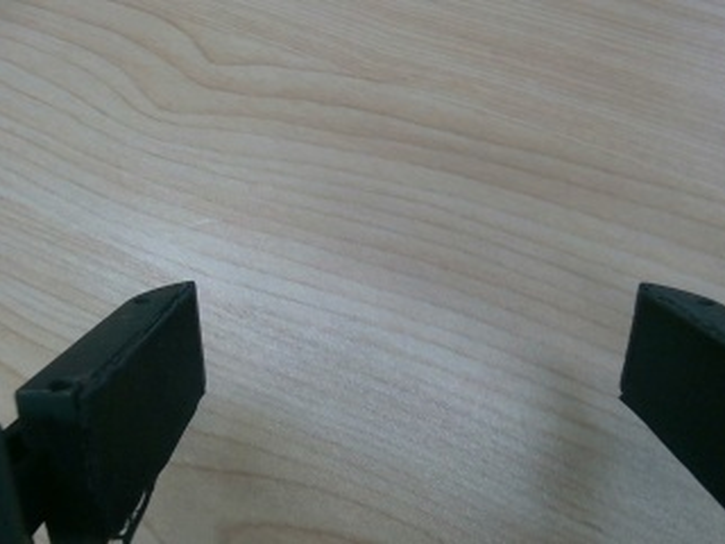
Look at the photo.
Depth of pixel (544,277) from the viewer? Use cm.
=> about 13.0 cm
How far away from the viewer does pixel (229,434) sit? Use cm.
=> about 11.5 cm
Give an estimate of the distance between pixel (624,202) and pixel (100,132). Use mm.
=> about 159 mm
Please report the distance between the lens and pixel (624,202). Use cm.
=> about 13.8 cm
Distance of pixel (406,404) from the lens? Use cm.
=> about 11.7 cm
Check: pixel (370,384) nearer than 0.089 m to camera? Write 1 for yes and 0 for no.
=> 0
